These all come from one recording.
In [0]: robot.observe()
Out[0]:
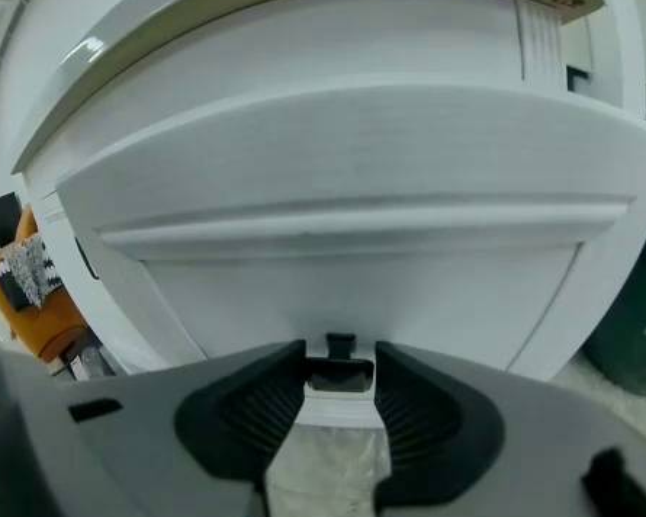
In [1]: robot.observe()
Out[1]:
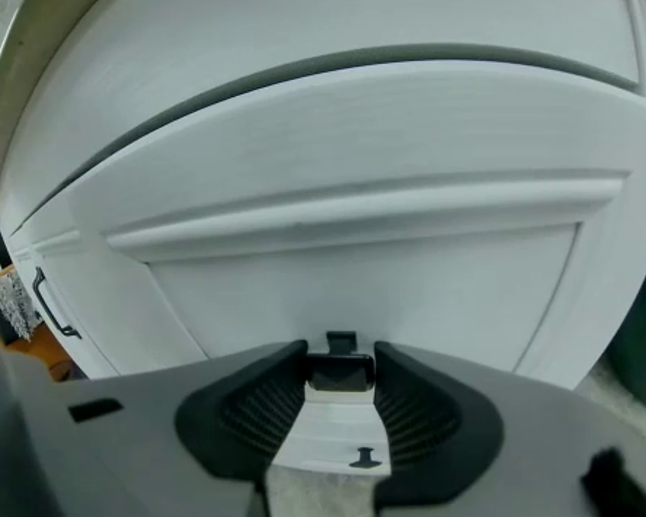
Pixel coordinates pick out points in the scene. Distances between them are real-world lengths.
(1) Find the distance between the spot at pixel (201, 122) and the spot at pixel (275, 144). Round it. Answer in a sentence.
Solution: The direct distance between the spot at pixel (201, 122) and the spot at pixel (275, 144) works out to 3 centimeters.
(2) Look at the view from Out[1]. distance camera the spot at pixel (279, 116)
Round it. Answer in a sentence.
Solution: The distance between the lens and the spot at pixel (279, 116) is 6 centimeters.
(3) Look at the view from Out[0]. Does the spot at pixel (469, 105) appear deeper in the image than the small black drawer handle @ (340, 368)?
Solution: No
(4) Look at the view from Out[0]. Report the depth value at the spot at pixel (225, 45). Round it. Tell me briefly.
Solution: The spot at pixel (225, 45) sits 12 centimeters from the camera.
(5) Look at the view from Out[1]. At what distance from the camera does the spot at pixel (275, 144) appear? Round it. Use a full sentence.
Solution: The camera's distance to the spot at pixel (275, 144) comes out to 6 centimeters.
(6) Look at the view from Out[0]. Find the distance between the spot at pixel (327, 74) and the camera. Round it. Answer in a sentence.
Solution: From the lens, the spot at pixel (327, 74) is about 13 centimeters away.
